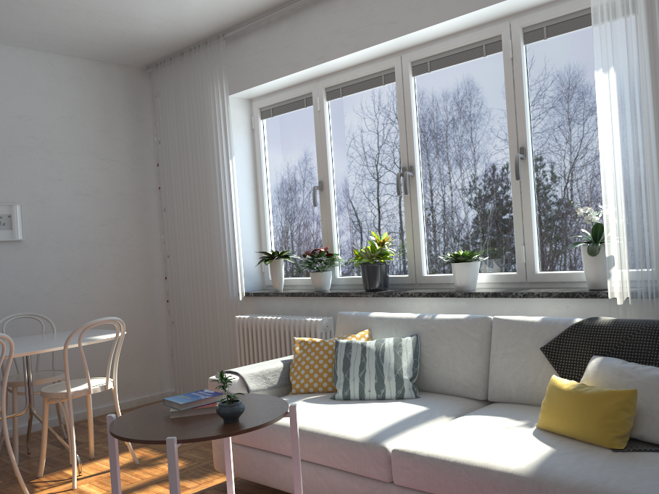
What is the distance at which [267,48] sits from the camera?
4621mm

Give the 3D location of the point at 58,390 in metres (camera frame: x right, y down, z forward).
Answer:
(-1.57, 0.83, 3.76)

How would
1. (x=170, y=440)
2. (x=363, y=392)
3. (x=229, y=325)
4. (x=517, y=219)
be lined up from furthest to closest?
(x=229, y=325) > (x=517, y=219) > (x=363, y=392) > (x=170, y=440)

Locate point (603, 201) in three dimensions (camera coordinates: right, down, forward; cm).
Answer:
(127, -21, 295)

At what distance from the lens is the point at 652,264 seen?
2787mm

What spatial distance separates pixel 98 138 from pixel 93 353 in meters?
1.76

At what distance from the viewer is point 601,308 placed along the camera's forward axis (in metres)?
3.04

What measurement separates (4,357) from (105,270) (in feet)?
6.39

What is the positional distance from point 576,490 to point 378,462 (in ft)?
2.67

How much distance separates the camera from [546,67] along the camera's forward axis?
11.3 feet

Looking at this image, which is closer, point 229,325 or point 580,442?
point 580,442

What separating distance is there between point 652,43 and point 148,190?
4187 millimetres

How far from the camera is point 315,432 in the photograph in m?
2.83

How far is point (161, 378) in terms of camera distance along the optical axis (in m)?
5.67

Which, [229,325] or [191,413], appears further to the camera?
[229,325]

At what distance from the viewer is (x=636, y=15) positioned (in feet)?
9.14

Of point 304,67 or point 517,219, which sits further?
point 304,67

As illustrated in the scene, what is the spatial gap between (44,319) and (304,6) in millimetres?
2829

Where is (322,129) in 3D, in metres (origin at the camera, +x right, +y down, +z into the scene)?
(-0.05, -0.84, 4.58)

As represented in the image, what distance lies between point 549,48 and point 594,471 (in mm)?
2278

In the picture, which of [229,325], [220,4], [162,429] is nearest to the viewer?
[162,429]

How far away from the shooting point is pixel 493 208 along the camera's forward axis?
12.2ft

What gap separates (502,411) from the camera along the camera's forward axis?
280 cm
